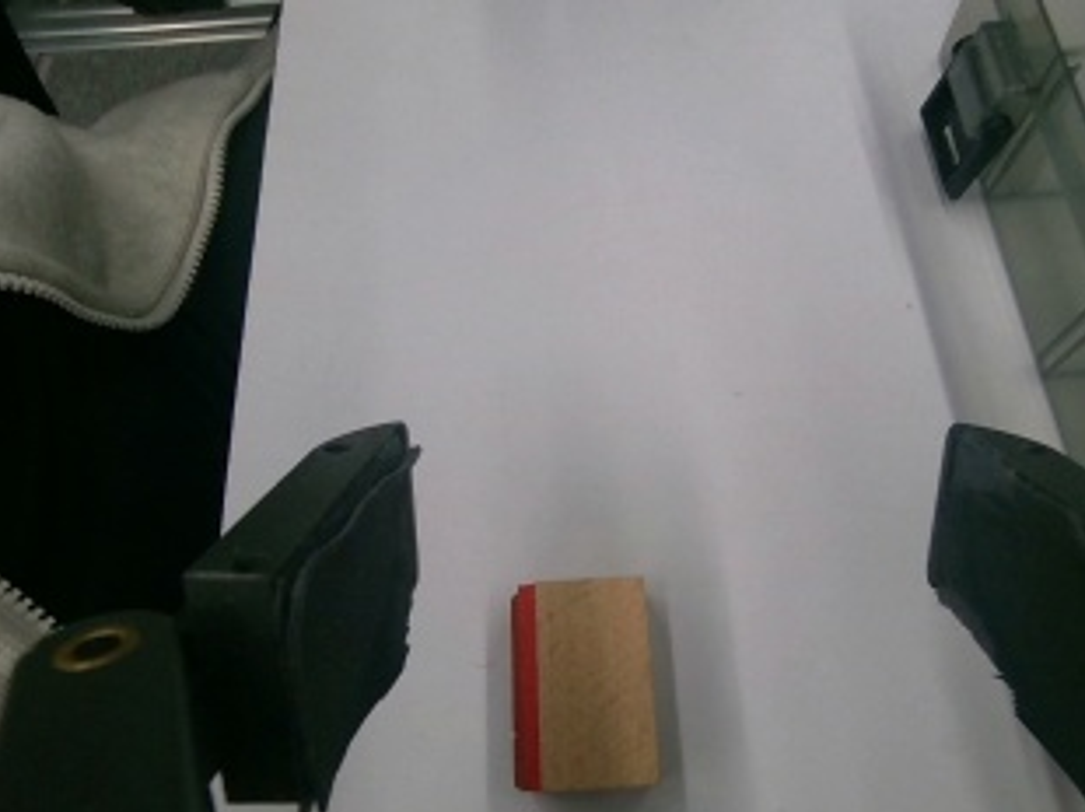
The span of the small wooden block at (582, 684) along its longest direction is 35 millimetres.
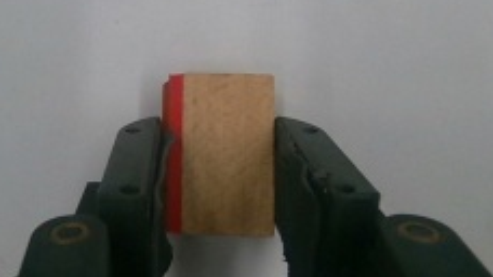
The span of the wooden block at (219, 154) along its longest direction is 30 millimetres.
